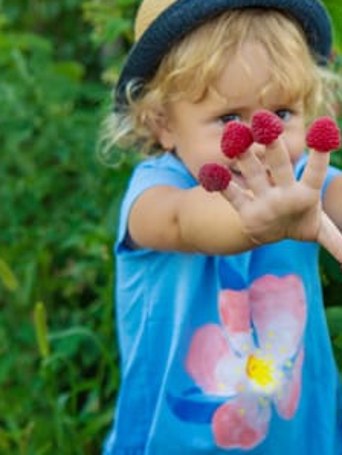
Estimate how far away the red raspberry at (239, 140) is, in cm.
125.0
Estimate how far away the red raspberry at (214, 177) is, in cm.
128.0
